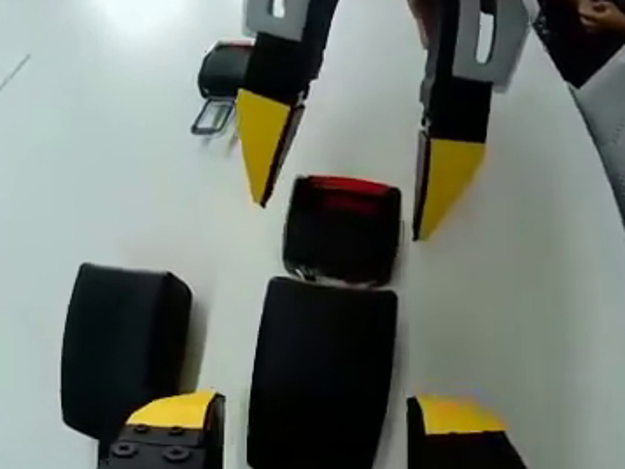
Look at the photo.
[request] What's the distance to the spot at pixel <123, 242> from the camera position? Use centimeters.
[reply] Maybe 17.8 cm.
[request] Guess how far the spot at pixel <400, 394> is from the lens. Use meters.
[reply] Estimated at 0.143 m.
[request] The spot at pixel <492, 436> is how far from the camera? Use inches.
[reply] The camera is 2.9 in from the spot at pixel <492, 436>.
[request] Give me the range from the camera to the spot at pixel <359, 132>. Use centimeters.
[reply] 21.5 cm from the camera.
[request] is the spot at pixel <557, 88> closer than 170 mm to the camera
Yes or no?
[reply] no
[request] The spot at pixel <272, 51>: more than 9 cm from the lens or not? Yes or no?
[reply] yes
